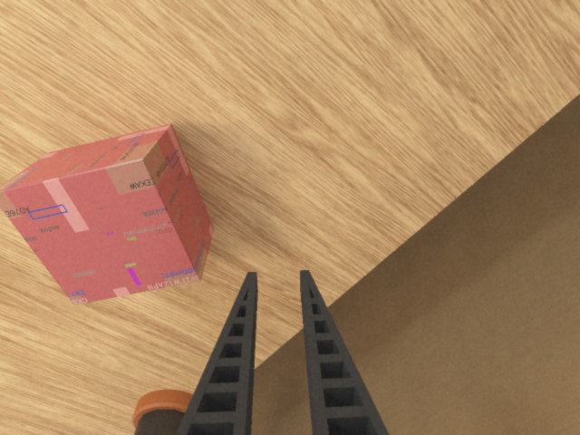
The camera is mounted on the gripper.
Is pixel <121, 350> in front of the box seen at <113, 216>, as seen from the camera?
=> no
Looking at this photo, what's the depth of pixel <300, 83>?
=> 25.9 cm
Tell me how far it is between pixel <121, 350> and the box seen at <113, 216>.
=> 24.1 cm
